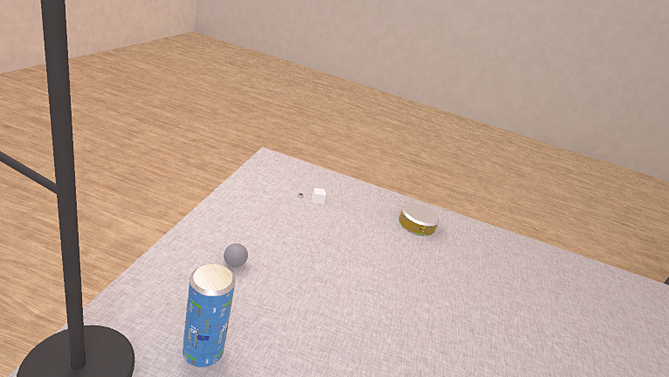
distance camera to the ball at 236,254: 71.2 cm
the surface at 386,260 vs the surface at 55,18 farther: The surface at 386,260
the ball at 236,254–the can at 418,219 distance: 41.3 cm
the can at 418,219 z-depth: 94.3 cm
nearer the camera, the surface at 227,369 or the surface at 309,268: The surface at 227,369
